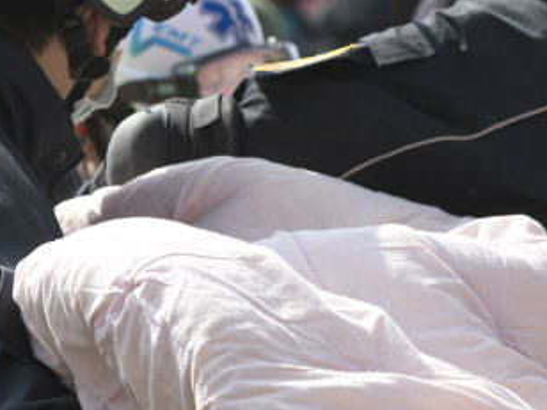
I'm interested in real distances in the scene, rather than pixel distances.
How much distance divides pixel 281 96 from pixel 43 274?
157 cm

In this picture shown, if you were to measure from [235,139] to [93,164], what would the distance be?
10.5ft

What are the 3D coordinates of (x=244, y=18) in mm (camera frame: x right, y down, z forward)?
(-82, -523, 8638)

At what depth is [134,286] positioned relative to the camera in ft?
11.6

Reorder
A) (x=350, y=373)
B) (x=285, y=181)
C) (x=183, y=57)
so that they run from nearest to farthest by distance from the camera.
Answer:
(x=350, y=373), (x=285, y=181), (x=183, y=57)

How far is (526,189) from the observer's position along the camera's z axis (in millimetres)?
4978

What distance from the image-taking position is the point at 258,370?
3.41 m

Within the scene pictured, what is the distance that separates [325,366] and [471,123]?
1569 mm

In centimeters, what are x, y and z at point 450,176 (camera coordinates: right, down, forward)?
(29, -5, 504)

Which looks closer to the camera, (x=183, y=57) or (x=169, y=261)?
(x=169, y=261)

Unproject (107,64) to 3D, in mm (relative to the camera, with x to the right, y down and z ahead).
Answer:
(-283, -239, 5241)

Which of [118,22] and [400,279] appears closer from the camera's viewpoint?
[400,279]

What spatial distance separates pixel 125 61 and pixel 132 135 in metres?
3.11

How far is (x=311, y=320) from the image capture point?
11.8 feet

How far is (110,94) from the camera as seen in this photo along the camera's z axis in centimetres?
584

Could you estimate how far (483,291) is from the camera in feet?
13.6

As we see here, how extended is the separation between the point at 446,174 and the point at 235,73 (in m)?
3.47

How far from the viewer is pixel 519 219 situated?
4496 mm

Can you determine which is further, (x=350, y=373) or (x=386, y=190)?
(x=386, y=190)

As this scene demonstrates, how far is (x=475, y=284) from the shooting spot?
13.6 feet

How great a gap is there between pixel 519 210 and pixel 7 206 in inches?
45.7

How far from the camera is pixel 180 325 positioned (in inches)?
136

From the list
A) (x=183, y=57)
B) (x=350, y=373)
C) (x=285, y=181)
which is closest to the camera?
(x=350, y=373)
